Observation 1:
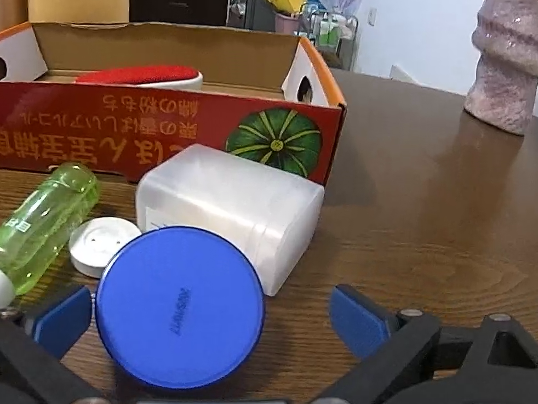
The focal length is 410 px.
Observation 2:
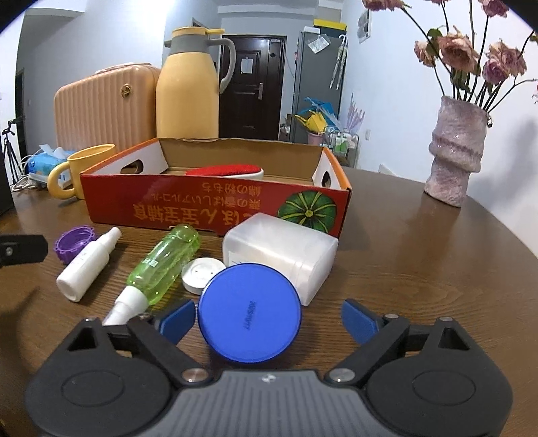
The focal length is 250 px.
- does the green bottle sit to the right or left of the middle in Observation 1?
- Left.
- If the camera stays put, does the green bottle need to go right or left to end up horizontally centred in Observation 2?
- Right.
